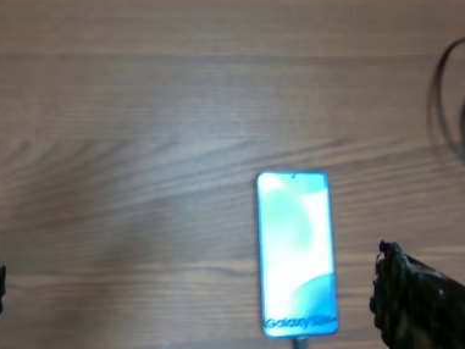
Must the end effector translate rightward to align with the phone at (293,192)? Yes.
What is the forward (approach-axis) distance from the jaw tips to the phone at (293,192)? 26.4 centimetres.
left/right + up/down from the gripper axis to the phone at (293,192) 10.2 centimetres right and 16.2 centimetres down.
